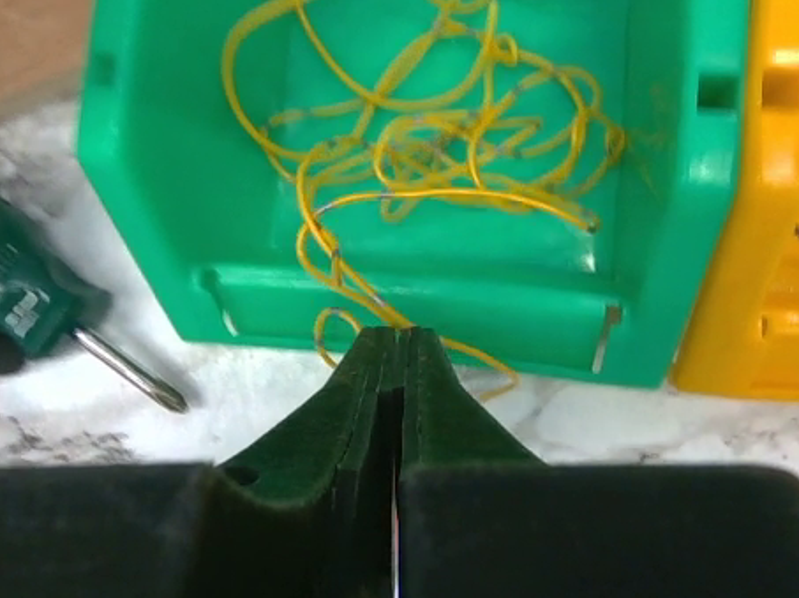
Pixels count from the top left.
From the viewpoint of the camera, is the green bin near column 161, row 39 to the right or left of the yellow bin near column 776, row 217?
left

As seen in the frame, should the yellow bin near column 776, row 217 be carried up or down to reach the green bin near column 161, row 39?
up

